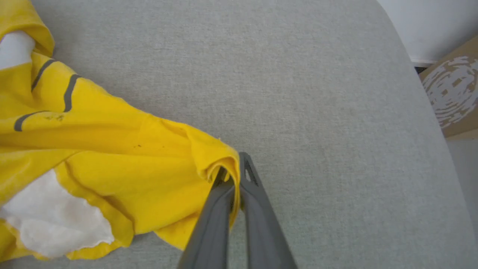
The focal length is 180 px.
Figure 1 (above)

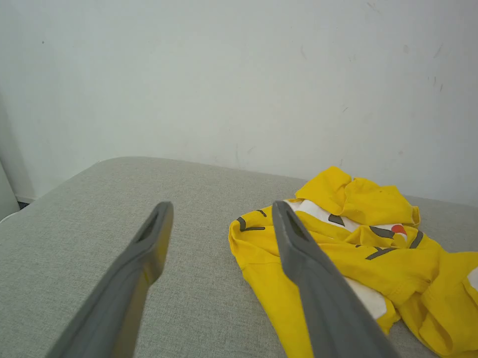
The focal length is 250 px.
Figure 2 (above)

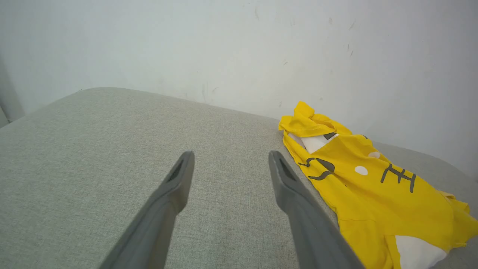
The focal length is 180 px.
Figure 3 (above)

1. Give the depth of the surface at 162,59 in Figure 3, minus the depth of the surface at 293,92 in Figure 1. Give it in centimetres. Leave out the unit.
37.9
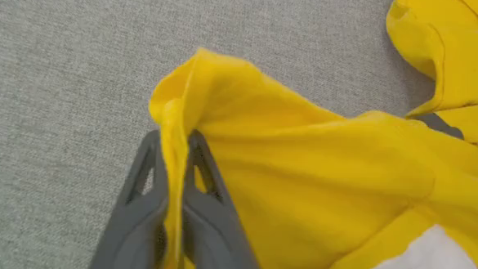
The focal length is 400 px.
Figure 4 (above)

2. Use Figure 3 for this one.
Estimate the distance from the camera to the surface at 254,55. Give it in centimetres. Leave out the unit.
54.7
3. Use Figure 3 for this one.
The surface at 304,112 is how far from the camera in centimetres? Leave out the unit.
34.7
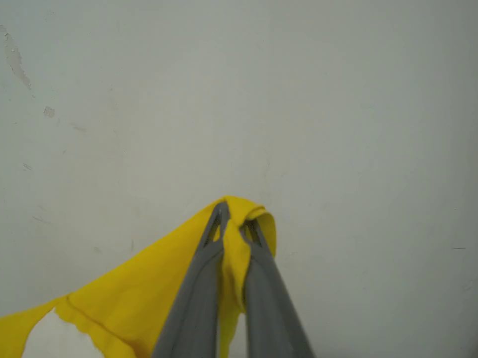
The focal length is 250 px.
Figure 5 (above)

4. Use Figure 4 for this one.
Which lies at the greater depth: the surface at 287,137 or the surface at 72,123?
surface at 72,123
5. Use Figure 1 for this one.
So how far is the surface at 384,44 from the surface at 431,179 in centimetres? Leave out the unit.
17.6
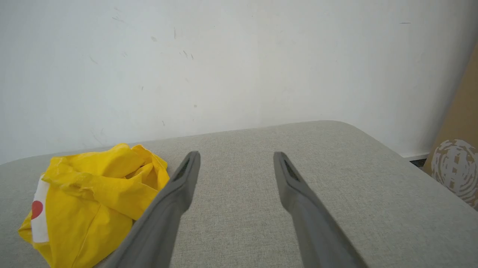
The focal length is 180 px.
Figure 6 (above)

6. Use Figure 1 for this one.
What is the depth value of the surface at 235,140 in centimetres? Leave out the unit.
16.2
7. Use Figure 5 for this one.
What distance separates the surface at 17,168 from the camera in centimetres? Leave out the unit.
36.8
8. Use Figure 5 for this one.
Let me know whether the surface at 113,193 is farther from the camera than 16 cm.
yep
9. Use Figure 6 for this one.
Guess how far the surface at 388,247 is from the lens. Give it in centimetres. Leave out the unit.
19.1
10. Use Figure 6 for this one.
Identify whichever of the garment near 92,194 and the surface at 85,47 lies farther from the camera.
surface at 85,47
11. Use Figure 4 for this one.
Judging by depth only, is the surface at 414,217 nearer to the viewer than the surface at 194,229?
nope
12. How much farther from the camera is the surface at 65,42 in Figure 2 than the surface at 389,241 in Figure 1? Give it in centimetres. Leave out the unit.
42.4
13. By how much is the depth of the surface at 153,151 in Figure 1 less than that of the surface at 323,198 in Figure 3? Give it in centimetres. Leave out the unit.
12.3
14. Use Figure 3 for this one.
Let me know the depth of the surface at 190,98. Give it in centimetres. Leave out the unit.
62.7
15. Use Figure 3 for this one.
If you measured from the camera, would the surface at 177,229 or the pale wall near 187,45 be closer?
surface at 177,229
